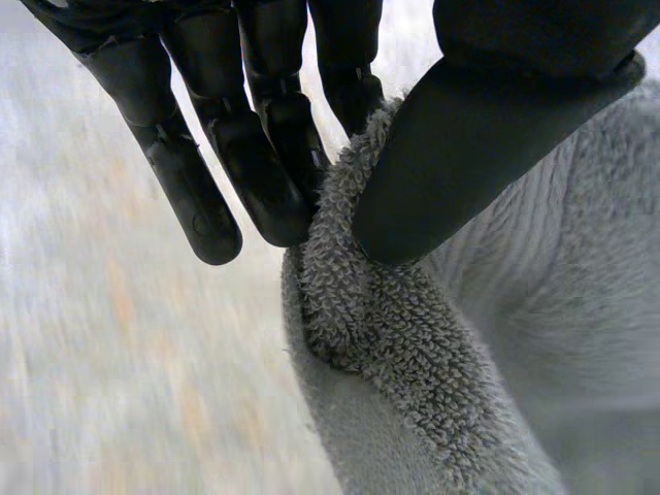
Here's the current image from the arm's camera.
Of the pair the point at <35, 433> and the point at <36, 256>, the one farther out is the point at <36, 256>.
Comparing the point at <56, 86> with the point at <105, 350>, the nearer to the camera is the point at <105, 350>.
